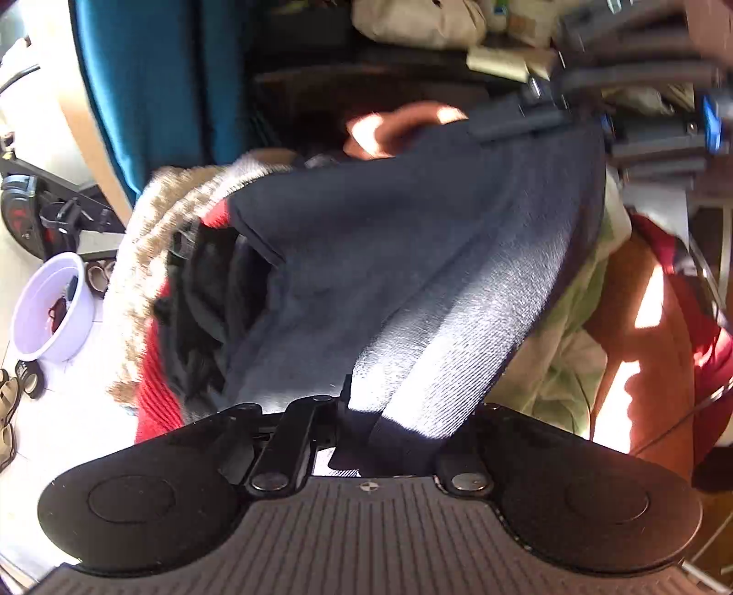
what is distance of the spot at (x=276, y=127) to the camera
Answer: 506 mm.
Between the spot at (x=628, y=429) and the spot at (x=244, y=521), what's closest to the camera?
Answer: The spot at (x=244, y=521).
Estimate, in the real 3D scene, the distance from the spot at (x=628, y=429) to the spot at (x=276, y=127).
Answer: 618 mm.
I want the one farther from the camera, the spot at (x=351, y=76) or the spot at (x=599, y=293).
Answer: The spot at (x=351, y=76).
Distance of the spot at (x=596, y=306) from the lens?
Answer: 239 mm.
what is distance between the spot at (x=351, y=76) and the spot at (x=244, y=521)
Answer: 500 mm.
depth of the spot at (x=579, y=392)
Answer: 219 mm.
